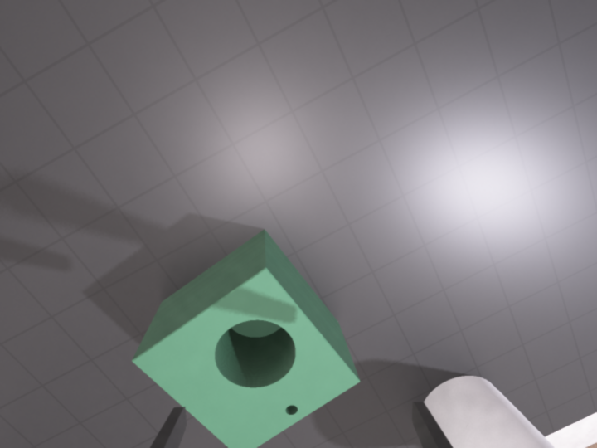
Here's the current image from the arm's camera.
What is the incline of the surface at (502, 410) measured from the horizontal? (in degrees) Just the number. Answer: 85
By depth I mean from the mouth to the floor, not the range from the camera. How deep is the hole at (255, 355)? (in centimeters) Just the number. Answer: 4
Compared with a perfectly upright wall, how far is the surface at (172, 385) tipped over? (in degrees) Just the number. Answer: 90
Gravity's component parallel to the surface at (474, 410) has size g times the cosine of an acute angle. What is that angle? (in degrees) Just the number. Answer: 4
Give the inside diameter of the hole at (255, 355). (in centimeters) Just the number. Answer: 4
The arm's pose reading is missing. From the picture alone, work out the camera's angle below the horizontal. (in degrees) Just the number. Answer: 71
